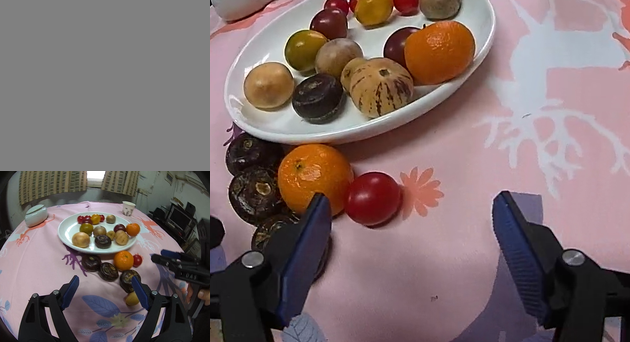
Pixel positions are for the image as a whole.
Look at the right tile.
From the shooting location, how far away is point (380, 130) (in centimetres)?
18.5

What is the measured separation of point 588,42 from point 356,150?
8.40 inches

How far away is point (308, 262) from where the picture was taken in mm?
96

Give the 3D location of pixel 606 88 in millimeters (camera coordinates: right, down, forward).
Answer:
(139, -55, 192)

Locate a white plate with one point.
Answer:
(485, 27)

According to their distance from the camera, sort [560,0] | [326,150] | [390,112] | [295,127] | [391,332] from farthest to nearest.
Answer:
[560,0], [295,127], [390,112], [326,150], [391,332]

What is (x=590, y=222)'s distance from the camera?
5.90 inches

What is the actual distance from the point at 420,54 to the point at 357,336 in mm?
163

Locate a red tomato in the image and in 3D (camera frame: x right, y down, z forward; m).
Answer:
[373,198], at (-0.025, 0.015, 0.164)

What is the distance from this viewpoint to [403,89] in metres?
0.190

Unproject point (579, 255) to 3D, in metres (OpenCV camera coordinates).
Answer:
(0.046, 0.026, 0.080)

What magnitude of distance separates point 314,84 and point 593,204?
206 mm

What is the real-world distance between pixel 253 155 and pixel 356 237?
0.097 m

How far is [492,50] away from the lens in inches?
9.56

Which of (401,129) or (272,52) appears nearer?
(401,129)

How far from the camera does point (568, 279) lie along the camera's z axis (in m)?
0.075

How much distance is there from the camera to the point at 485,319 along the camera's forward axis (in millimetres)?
139

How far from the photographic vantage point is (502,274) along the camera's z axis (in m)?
0.150

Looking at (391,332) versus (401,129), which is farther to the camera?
(401,129)
